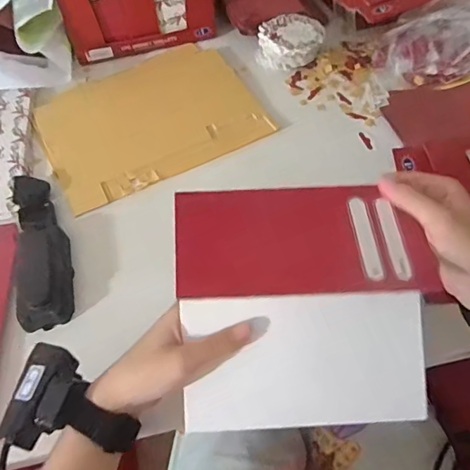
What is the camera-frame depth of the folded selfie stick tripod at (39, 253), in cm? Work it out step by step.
Edges: (42, 180), (45, 330)
Actual span parallel to the image plane ≈ 15.5 cm
Apparent span = sqrt((45 - 42)^2 + (330 - 180)^2) = 150 px
Focal length ≈ 480 px
Distance = focal length * actual span / apparent span = 480 * 15.5 / 150 = 49.6 cm
